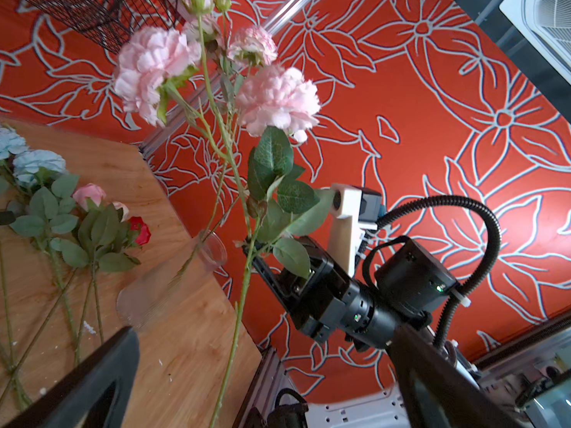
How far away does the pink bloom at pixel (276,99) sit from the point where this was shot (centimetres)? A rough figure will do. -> I'd estimate 22 centimetres.
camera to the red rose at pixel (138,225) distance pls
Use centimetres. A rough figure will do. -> It's roughly 56 centimetres from the lens.
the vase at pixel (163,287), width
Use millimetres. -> About 72 millimetres.
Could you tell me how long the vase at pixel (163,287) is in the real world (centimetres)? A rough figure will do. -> My estimate is 21 centimetres.
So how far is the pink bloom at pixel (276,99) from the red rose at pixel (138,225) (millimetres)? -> Just about 465 millimetres.
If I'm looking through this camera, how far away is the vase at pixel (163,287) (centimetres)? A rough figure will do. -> That's 44 centimetres.
